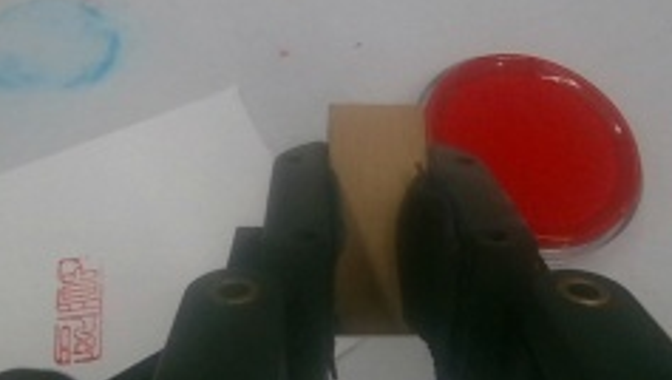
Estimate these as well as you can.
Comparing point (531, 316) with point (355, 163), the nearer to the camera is point (531, 316).
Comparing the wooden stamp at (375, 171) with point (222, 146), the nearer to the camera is the wooden stamp at (375, 171).
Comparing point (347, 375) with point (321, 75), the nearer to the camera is point (347, 375).
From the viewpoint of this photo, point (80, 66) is 21.8 cm away.
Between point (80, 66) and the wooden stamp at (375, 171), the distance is 15.8 cm.
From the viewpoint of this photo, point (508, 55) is 22.6 cm away.
